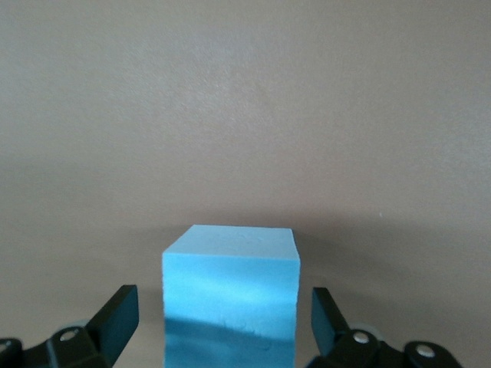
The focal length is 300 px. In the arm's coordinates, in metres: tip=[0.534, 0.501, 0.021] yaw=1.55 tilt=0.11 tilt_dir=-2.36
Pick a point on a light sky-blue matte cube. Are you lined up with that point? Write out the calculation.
Light sky-blue matte cube: pixel (230, 295)
Where the gripper would land: (227, 293)
Gap right in the image ~ 0.007 m
Gap up in the image ~ 0.014 m
Image right, in the arm's axes = (cos(yaw), sin(yaw)) = (cos(1.55), sin(1.55)) = (0.021, 1.000)
Image up, in the arm's axes = (-sin(yaw), cos(yaw)) = (-1.000, 0.021)
Move = gap right * image right + gap up * image up = 0.007 * (0.021, 1.000) + 0.014 * (-1.000, 0.021) = (-0.014, 0.007) m
New position = tip + move = (0.534, 0.501) + (-0.014, 0.007) = (0.520, 0.508) m
Distance to move = sqrt((-0.014)**2 + 0.007**2) = 0.016 m
Lined up (within 0.02 m)? 0.016 < 0.02, so yes
